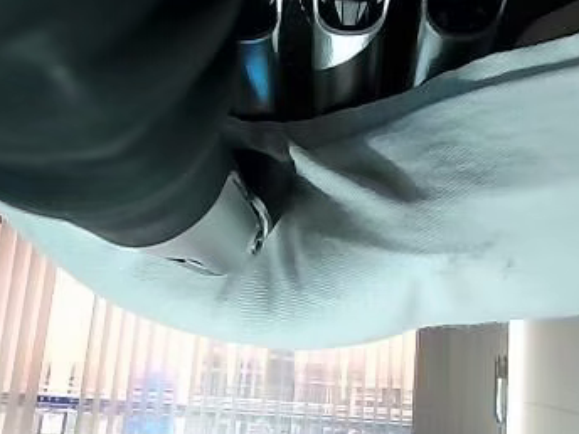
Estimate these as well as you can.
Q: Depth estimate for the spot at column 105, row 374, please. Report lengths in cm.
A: About 177.5cm.
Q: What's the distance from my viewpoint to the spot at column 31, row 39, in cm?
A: About 10.5cm.
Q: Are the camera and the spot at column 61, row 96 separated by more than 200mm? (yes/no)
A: No.
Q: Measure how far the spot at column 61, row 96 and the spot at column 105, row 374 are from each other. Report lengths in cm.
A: About 185.1cm.
